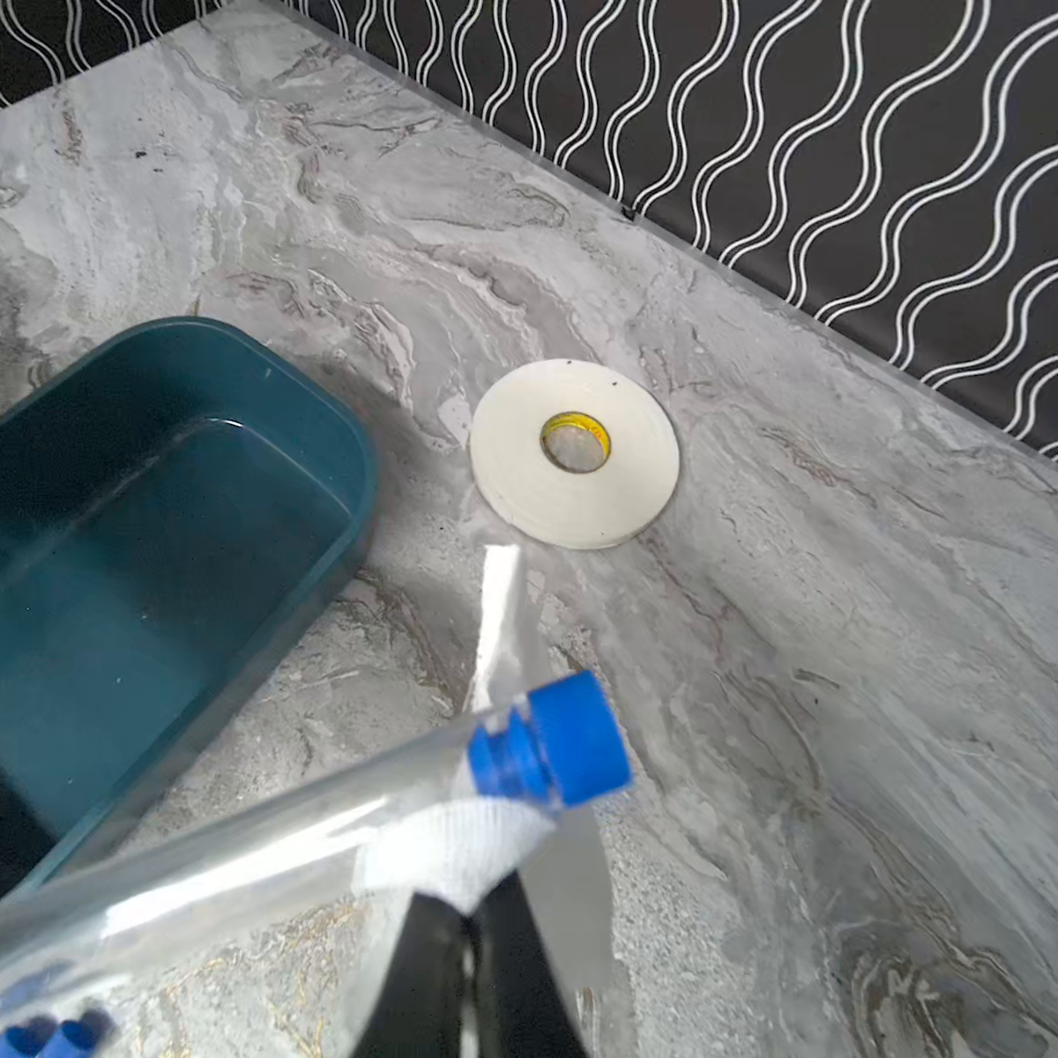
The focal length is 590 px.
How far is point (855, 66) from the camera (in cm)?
34.7
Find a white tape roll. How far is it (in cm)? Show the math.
Pixel: (564, 416)
Edge pixels: (471, 454), (678, 454)
Apparent span = 678 - 471 = 207 px
True span ~ 12.1 cm
Distance from the camera = focal length * true span / apparent span = 590 * 12.1 / 207 = 34.5 cm
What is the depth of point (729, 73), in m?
0.39
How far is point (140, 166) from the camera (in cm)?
45.6
